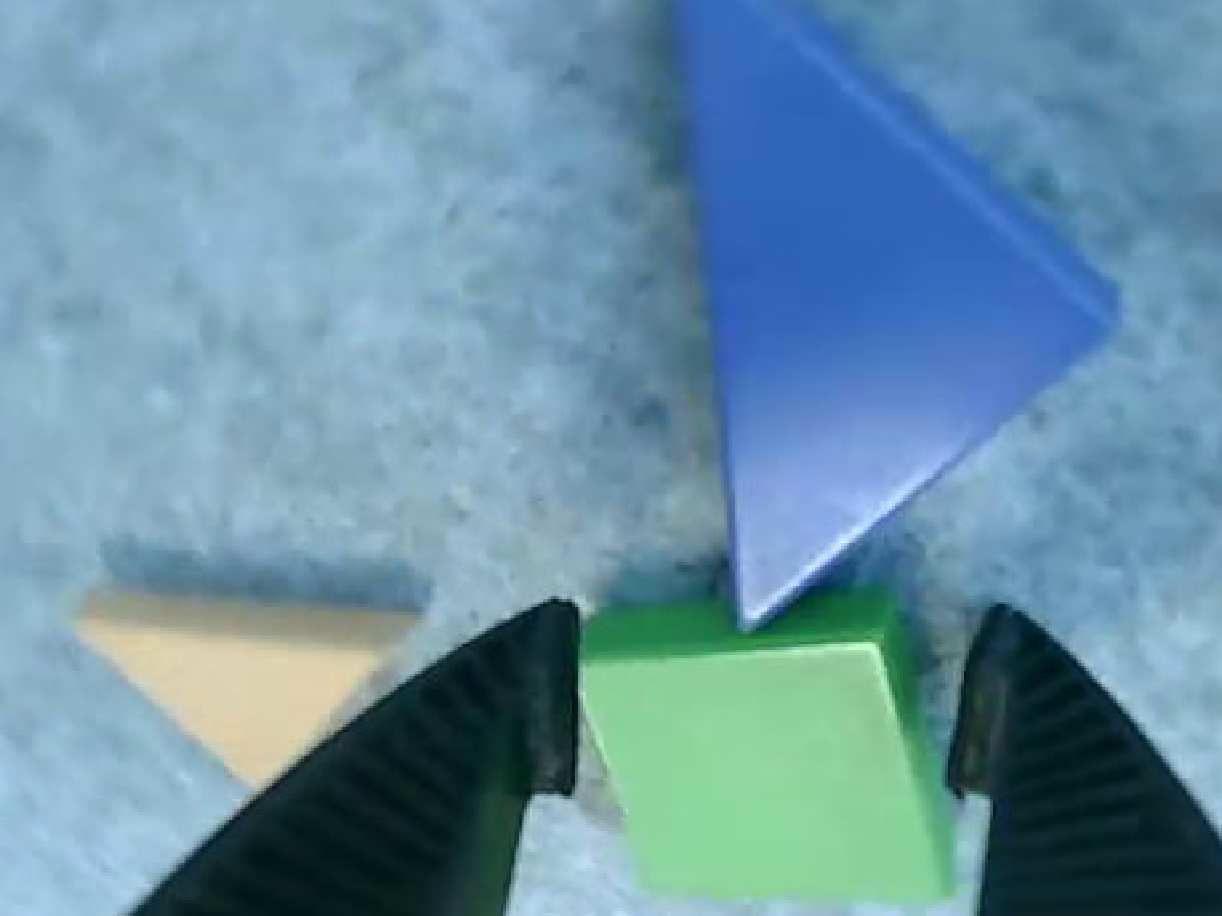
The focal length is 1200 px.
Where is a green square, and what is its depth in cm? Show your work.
Position in the image: (768, 757)
Endpoints: (609, 770), (932, 743)
Span in pixels = √((932 - 609)² + (770 - 743)²) = 324 px
Real span ≈ 3.5 cm
Distance from the camera = focal length · real span / span in pixels = 1200 · 3.5 / 324 = 13.0 cm
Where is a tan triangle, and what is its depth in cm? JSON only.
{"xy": [246, 675], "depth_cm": 14.4}
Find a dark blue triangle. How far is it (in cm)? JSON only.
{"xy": [855, 291], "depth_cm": 10.2}
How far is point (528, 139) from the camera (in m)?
0.115
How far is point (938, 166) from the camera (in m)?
0.097
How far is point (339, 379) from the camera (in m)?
0.133
